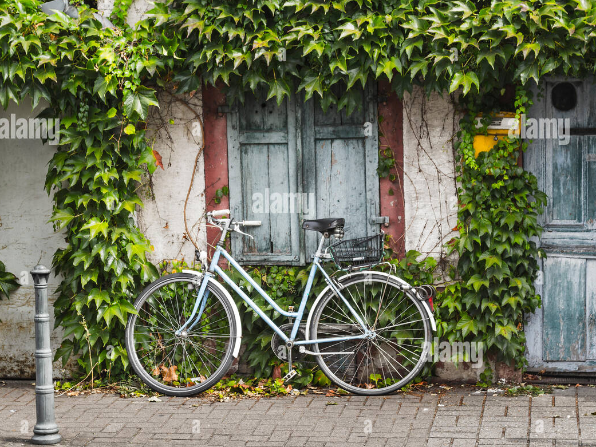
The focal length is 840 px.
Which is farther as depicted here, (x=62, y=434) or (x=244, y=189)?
(x=244, y=189)

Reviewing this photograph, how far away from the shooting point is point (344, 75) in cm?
662

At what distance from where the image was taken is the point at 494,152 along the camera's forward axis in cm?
666

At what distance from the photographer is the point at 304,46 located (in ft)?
21.5

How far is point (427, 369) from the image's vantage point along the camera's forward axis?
22.4 feet

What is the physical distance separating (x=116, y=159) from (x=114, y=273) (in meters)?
0.95

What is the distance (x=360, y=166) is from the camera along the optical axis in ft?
22.7

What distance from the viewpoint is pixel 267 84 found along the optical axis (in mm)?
6831

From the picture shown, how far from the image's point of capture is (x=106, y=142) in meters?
6.84

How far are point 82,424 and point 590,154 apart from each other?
446 centimetres

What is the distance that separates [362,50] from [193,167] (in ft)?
5.66

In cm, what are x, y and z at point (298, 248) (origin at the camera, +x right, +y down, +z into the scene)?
(0, 21, 699)

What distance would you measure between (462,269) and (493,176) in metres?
0.79

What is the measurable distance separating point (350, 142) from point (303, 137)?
0.40 metres

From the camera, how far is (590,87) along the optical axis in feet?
22.3

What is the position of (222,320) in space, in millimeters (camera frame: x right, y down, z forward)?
(-637, 821, 7057)

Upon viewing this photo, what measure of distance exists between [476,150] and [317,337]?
197 centimetres

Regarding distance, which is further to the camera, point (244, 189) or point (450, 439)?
point (244, 189)

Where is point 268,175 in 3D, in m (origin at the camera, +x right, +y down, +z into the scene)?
(-0.25, -0.40, 7.02)

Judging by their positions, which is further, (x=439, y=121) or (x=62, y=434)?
(x=439, y=121)

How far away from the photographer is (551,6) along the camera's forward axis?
619 cm
